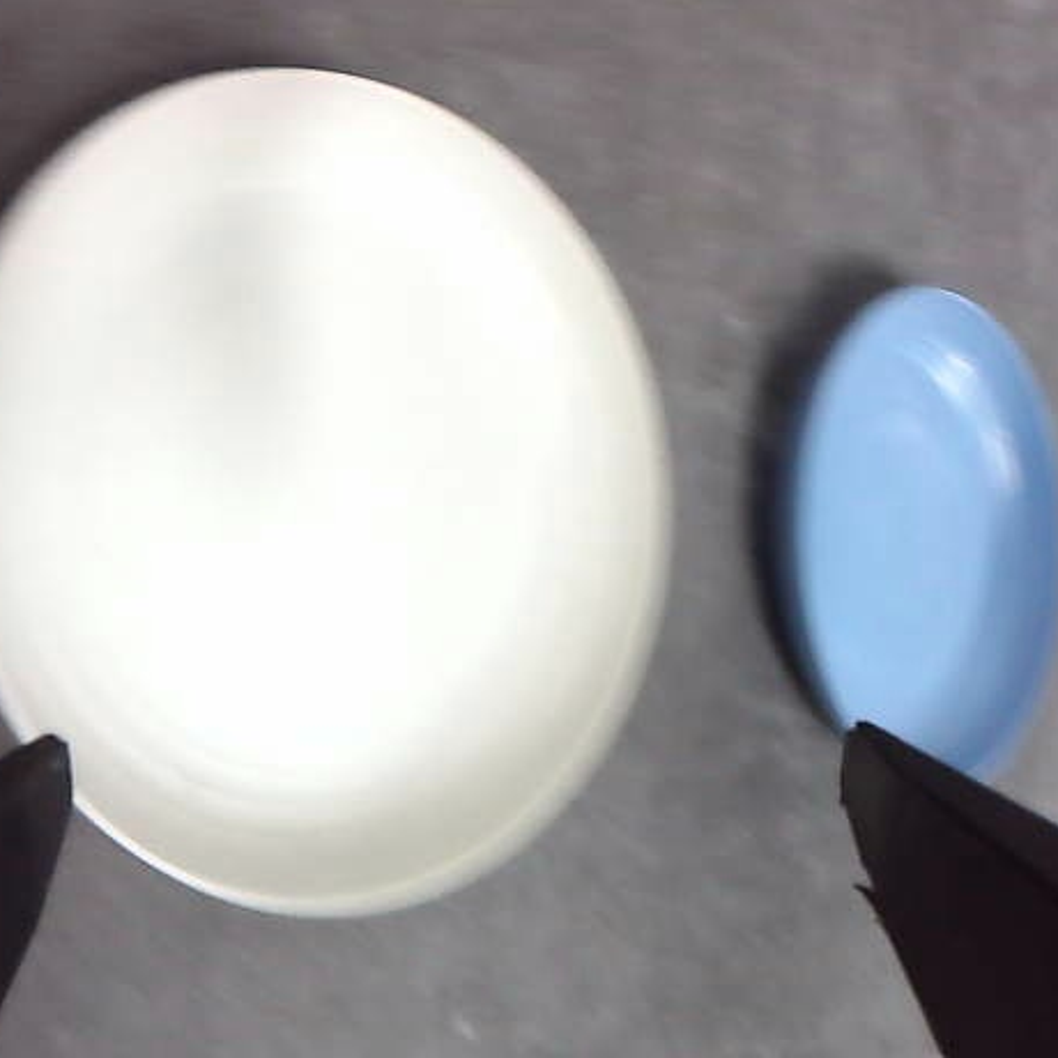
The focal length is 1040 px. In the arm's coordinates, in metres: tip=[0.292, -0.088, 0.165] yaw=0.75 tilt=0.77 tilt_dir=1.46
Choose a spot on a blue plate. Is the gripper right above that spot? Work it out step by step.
Blue plate: pixel (928, 527)
Spot straight below the gripper: (98, 698)
Error right in the picture ≈ 0.347 m
Error up in the picture ≈ 0.057 m
Picture right, in the arm's axes = (cos(yaw), sin(yaw)) = (cos(0.75), sin(0.75)) = (0.732, 0.682)
Picture up, in the arm's axes = (-sin(yaw), cos(yaw)) = (-0.682, 0.732)
Move = error right × picture right + error up × picture up = 0.347 × (0.732, 0.682) + 0.057 × (-0.682, 0.732) = (0.215, 0.278) m
New position = tip + move = (0.292, -0.088) + (0.215, 0.278) = (0.507, 0.190) m
Distance to move = √(0.215² + 0.278²) = 0.351 m
Lined up (within 0.02 m)? 0.351 ≥ 0.02, so no
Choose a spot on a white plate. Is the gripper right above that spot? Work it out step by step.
White plate: pixel (302, 477)
Spot straight below the gripper: (98, 698)
Error right in the picture ≈ 0.050 m
Error up in the picture ≈ 0.054 m
Picture right, in the arm's axes = (cos(yaw), sin(yaw)) = (cos(0.75), sin(0.75)) = (0.732, 0.682)
Picture up, in the arm's axes = (-sin(yaw), cos(yaw)) = (-0.682, 0.732)
Move = error right × picture right + error up × picture up = 0.050 × (0.732, 0.682) + 0.054 × (-0.682, 0.732) = (0.000, 0.074) m
New position = tip + move = (0.292, -0.088) + (0.000, 0.074) = (0.292, -0.014) m
Distance to move = √(0.000² + 0.074²) = 0.074 m
Lined up (within 0.02 m)? 0.074 ≥ 0.02, so no
